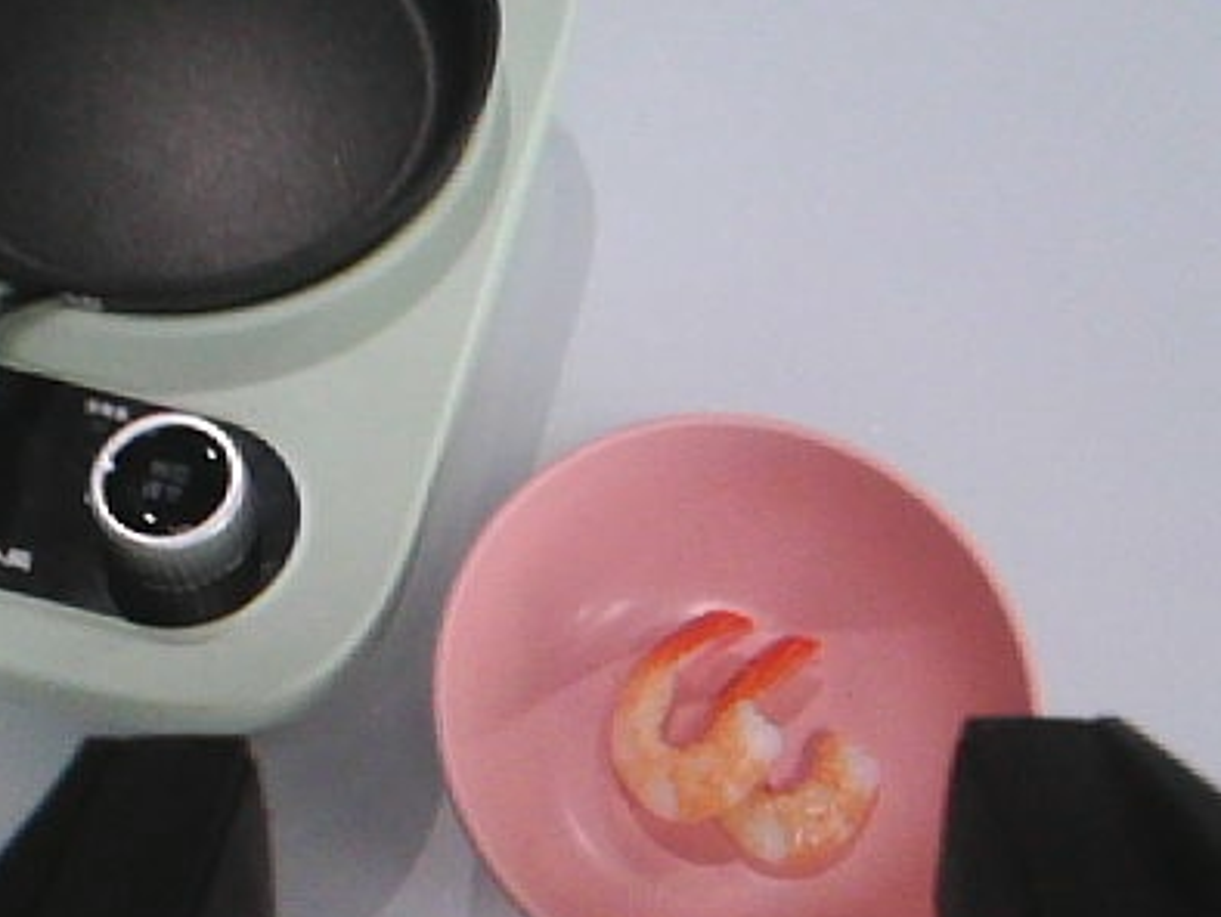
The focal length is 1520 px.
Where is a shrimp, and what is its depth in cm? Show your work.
Location: (788, 831)
Edges: (752, 857), (875, 759)
Span in pixels = √((875 − 752)² + (857 − 759)²) = 157 px
Actual span ≈ 3.8 cm
Depth = focal length × actual span ÷ span in pixels = 1520 × 3.8 ÷ 157 = 36.8 cm
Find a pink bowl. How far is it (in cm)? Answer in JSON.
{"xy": [664, 522], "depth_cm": 37.0}
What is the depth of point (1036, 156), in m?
0.490
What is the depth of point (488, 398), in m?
0.427
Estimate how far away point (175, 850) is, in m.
0.097
